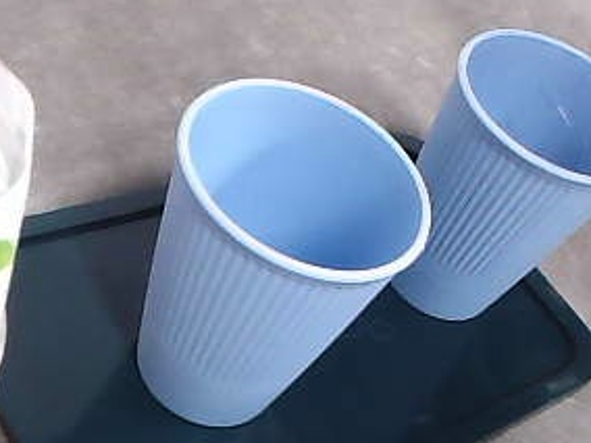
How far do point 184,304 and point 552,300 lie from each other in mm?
227

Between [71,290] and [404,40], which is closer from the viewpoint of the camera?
[71,290]

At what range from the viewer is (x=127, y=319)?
367mm

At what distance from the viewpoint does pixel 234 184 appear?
0.339 meters

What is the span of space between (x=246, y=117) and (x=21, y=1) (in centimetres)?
21.0

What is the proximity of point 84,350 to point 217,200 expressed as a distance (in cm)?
7.6

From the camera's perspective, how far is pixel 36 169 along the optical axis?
408 mm

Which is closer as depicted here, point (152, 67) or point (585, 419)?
point (585, 419)

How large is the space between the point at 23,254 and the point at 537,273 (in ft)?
0.810

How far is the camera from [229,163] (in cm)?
33.0

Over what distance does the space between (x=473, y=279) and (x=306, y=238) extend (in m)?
0.089

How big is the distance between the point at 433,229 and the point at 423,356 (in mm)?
58

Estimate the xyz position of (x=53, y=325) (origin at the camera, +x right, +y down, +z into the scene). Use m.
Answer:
(-0.092, 0.039, 0.354)

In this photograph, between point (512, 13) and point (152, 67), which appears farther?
point (512, 13)

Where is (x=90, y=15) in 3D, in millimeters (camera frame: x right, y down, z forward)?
(-103, -103, 489)

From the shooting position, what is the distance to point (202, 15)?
523 millimetres

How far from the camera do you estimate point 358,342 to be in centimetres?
40.2

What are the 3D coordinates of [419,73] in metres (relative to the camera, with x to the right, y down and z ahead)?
(0.072, -0.086, 0.563)

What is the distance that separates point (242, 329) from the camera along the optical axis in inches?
11.50

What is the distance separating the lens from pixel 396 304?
0.424 meters

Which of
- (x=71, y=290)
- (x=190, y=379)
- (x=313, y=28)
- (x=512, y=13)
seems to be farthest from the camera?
(x=512, y=13)

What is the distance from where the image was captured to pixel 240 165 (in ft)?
1.096

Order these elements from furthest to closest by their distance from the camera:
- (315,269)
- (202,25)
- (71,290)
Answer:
1. (202,25)
2. (71,290)
3. (315,269)
